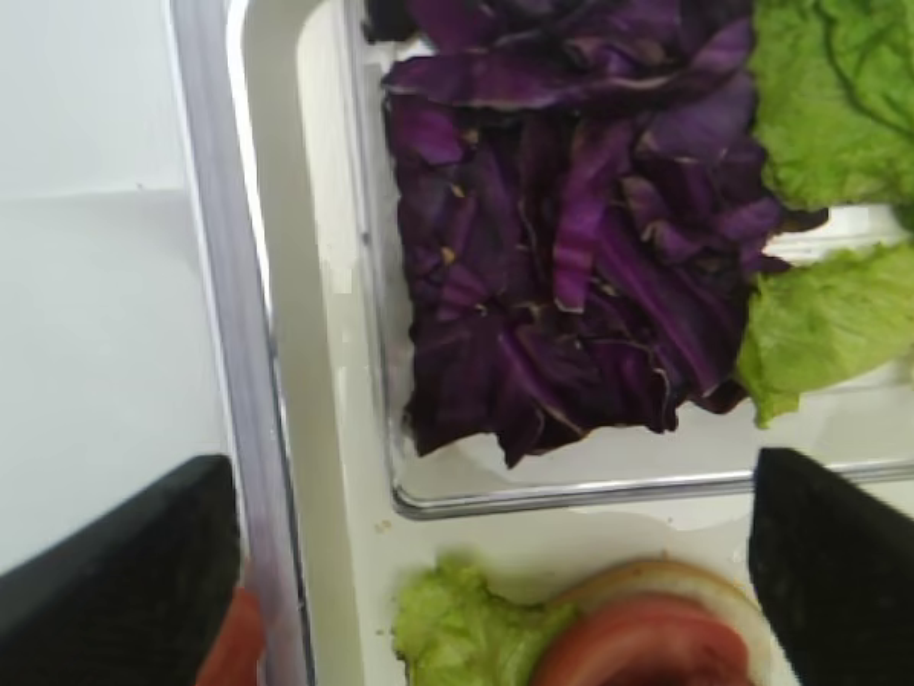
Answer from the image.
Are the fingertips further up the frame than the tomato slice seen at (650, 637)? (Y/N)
Y.
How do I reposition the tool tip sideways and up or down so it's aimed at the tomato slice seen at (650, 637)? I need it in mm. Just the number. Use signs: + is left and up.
-41, -76
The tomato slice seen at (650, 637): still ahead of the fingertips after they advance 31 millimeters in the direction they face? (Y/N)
Y.
